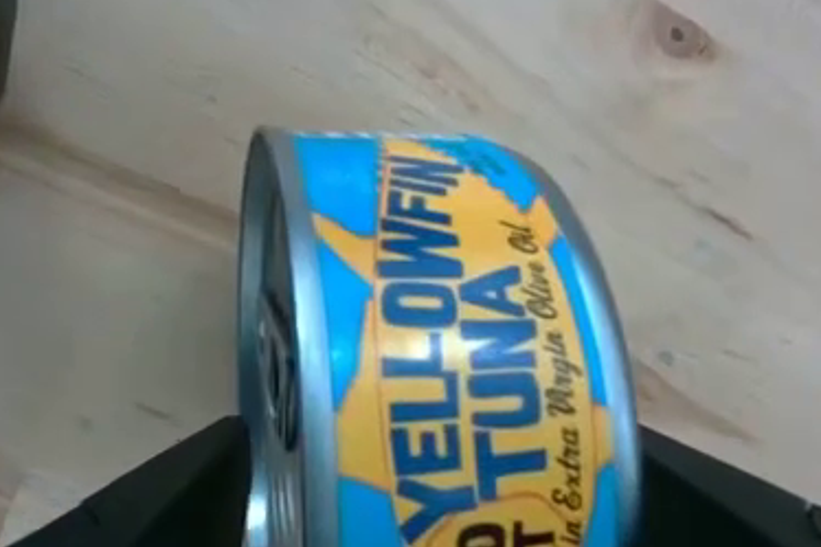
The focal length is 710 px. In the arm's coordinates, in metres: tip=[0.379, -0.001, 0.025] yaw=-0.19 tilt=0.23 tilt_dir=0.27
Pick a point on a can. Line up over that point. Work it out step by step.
Can: pixel (435, 387)
Going straight down, the gripper lands at: (427, 439)
Gap right in the image ≈ -0.010 m
Gap up in the image ≈ 0.021 m
Image right, in the arm's axes = (cos(yaw), sin(yaw)) = (cos(-0.19), sin(-0.19)) = (0.982, -0.189)
Image up, in the arm's axes = (-sin(yaw), cos(yaw)) = (0.189, 0.982)
Move = gap right × image right + gap up × image up = -0.010 × (0.982, -0.189) + 0.021 × (0.189, 0.982) = (-0.006, 0.023) m
Goal = tip + move = (0.379, -0.001) + (-0.006, 0.023) = (0.373, 0.022) m
Distance to move = √((-0.006)² + 0.023²) = 0.024 m
Lined up before the move (within 0.02 m)? 0.024 ≥ 0.02, so no
